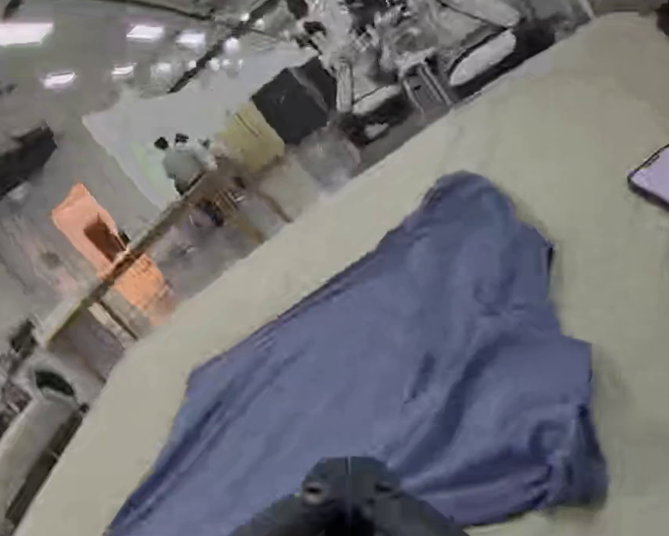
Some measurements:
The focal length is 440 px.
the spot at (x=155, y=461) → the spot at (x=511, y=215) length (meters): 0.60
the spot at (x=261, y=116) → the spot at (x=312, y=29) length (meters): 4.82
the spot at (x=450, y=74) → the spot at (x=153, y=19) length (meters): 7.15
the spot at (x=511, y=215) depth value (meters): 0.48
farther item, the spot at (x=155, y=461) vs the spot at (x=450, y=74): spot at (x=450, y=74)
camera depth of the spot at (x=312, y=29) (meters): 3.52
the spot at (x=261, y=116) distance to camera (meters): 8.11
